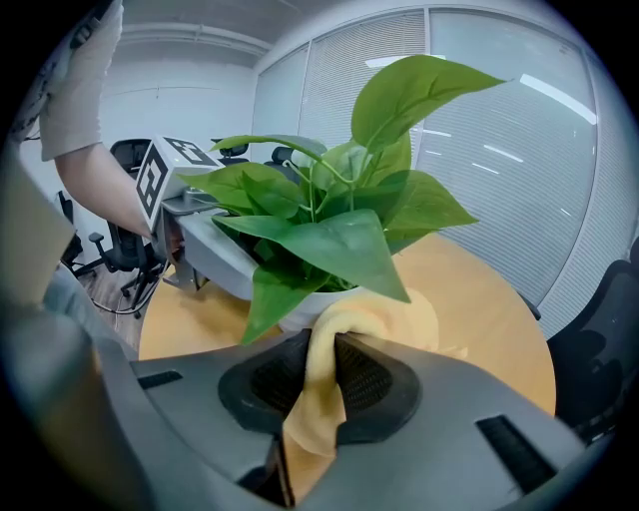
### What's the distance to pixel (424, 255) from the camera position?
41.9 centimetres

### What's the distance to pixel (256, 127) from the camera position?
163.9 centimetres

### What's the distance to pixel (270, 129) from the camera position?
146.3 centimetres

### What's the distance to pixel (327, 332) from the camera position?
9.6 centimetres

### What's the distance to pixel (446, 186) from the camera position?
65.0 centimetres

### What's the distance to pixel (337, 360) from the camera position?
9.3 centimetres

